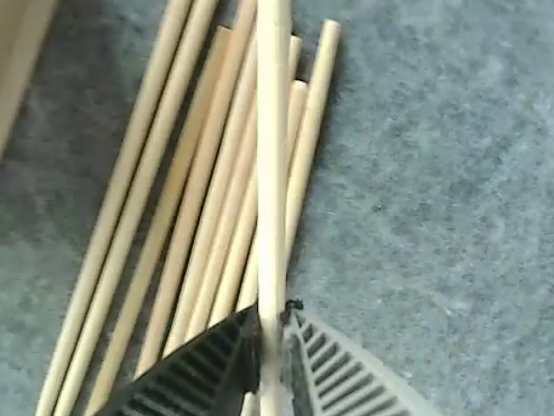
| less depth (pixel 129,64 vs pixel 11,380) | pixel 129,64 |
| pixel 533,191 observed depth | 16.7 centimeters |
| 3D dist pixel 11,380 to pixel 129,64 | 13.2 centimeters |
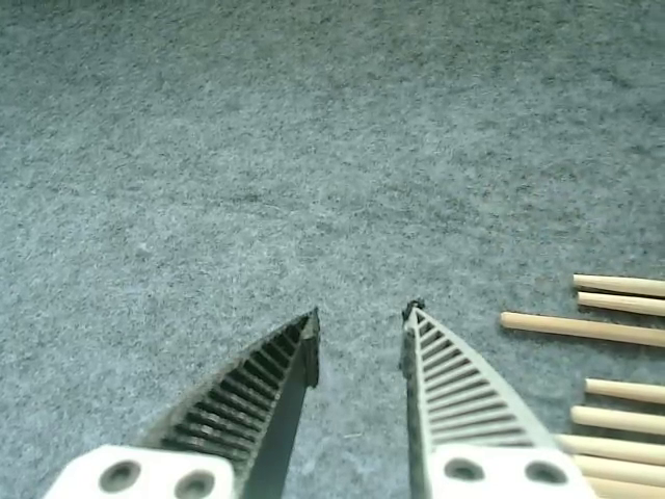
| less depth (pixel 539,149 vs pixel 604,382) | pixel 604,382 |
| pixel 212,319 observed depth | 20.0 centimeters |
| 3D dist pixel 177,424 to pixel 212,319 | 11.6 centimeters |
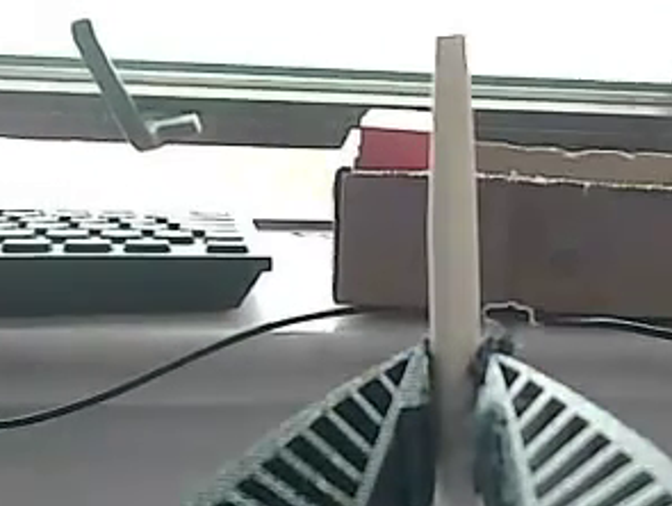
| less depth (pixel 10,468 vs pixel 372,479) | pixel 372,479 |
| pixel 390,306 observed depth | 37.8 centimeters |
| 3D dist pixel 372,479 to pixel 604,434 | 2.6 centimeters |
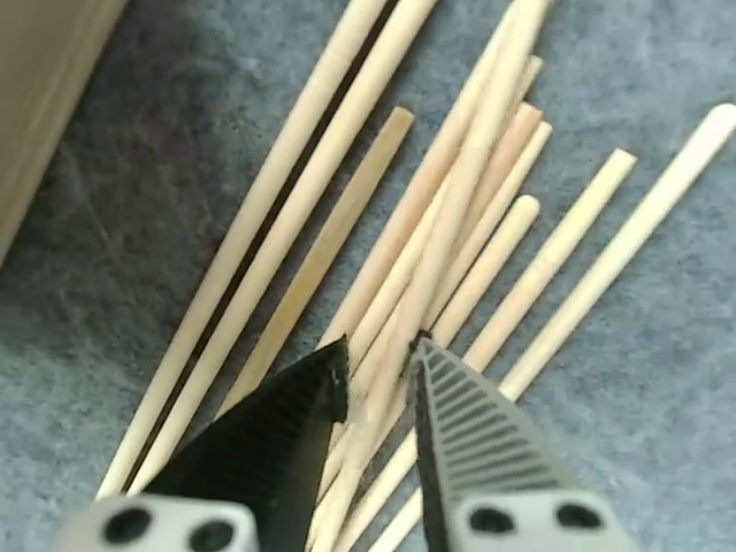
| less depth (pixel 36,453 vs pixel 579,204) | pixel 579,204 |
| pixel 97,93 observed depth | 10.4 centimeters |
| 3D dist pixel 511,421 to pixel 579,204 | 4.7 centimeters |
